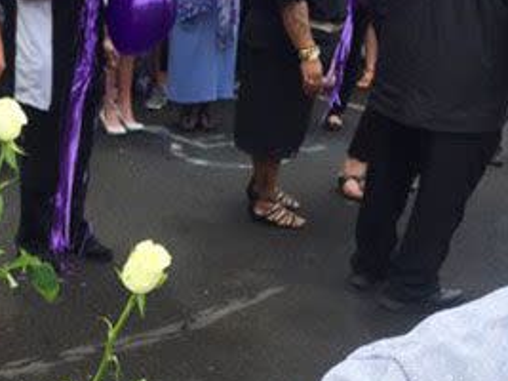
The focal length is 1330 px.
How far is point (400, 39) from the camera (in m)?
4.330
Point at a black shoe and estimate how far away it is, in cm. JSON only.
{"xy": [423, 301], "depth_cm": 458.4}
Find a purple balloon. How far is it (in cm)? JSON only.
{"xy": [139, 12], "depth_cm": 436.2}
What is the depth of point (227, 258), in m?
4.929
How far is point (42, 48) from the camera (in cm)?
427.1
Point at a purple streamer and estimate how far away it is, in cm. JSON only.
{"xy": [77, 117], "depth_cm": 439.1}
